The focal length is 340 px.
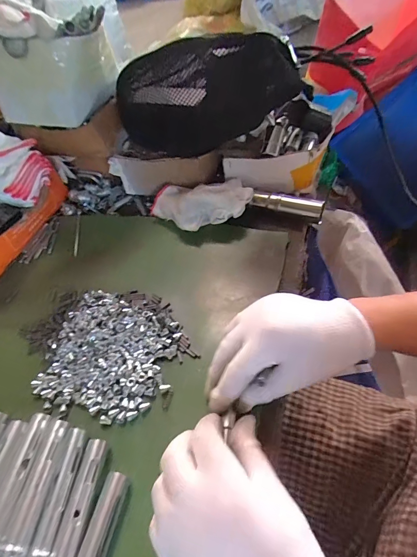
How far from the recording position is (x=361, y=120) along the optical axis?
865 mm

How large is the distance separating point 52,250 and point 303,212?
33.9 centimetres

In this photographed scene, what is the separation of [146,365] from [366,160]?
2.705ft

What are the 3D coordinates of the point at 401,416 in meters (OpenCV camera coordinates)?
(0.223, 0.159, 0.391)

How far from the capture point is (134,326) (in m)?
0.354

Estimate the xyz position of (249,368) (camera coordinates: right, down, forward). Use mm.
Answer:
(32, 70, 265)

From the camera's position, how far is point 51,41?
0.397 m

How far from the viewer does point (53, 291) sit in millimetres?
411

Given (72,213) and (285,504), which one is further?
(72,213)

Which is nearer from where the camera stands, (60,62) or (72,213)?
(60,62)

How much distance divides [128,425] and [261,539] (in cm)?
15.0

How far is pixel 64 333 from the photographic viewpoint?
366 millimetres

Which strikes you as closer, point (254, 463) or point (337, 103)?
point (254, 463)

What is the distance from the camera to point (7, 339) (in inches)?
14.71

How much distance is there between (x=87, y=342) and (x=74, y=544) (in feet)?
0.549

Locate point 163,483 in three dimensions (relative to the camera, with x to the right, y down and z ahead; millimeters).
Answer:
(-29, 135, 223)

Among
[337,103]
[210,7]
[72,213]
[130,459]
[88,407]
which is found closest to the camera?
[130,459]

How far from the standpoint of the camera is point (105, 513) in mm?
250

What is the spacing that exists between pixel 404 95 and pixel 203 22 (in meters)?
1.503

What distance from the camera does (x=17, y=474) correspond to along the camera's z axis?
0.261m

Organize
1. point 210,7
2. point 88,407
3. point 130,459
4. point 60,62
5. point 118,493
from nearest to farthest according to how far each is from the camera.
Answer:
point 118,493, point 130,459, point 88,407, point 60,62, point 210,7

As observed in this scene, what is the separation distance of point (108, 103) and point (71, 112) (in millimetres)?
57

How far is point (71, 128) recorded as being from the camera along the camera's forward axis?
18.26 inches
